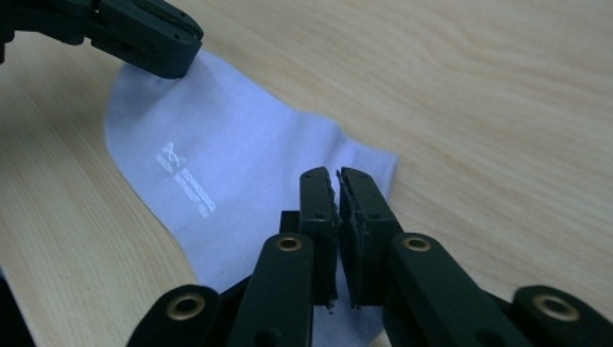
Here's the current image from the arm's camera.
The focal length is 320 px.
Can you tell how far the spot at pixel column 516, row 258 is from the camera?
The depth is 4.7in.
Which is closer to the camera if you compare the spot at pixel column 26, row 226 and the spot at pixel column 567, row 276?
It's the spot at pixel column 567, row 276.
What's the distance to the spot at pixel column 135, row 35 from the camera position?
Around 5.8in.
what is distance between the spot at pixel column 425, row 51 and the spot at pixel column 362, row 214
Around 5.6in, point to point.
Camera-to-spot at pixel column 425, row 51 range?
Maybe 7.1in.
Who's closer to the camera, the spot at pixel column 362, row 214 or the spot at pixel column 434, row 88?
The spot at pixel column 362, row 214 is nearer.
